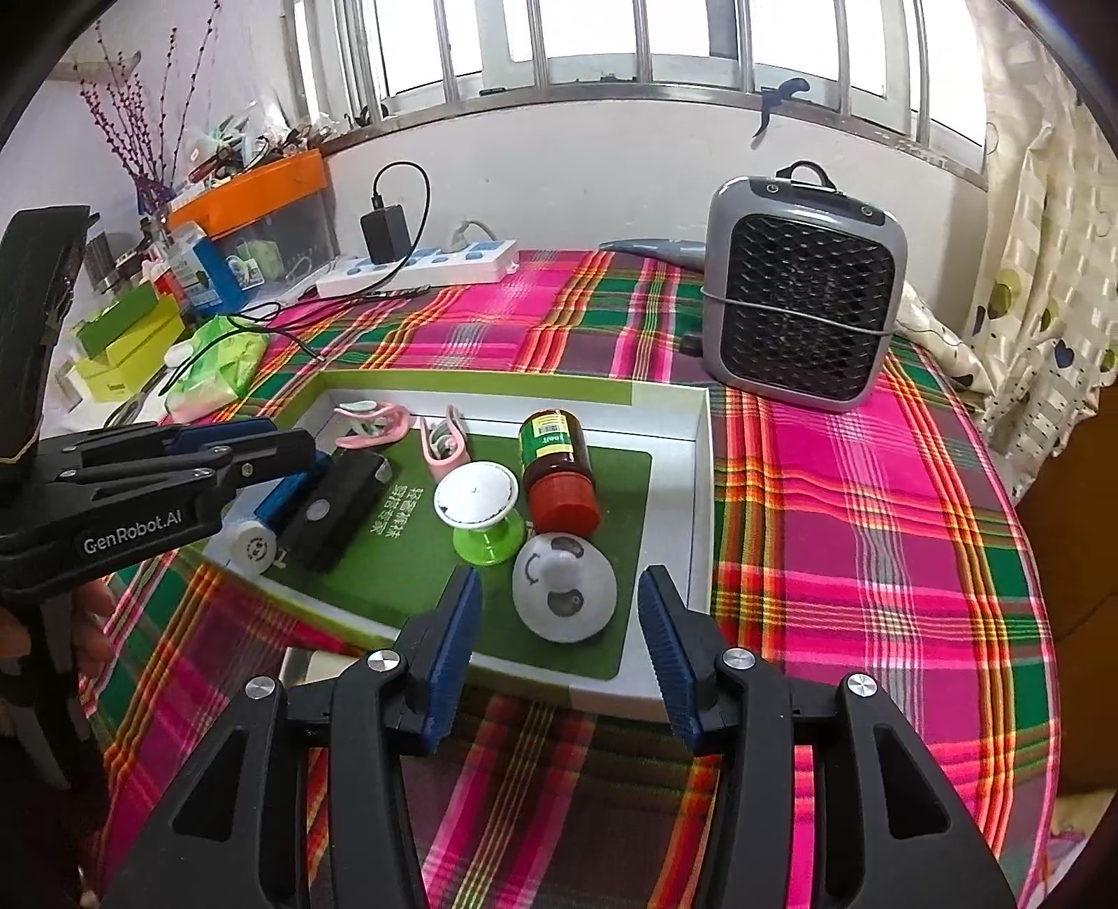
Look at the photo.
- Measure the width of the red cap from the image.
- The red cap measures 1.1 in across.
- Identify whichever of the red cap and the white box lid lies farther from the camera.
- Ranking the red cap and the white box lid by depth, the farther comes out as the white box lid.
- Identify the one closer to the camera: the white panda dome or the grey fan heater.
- When the white panda dome and the grey fan heater are compared by distance to the camera, the closer is the white panda dome.
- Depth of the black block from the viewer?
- The depth at the black block is 7.0 in.
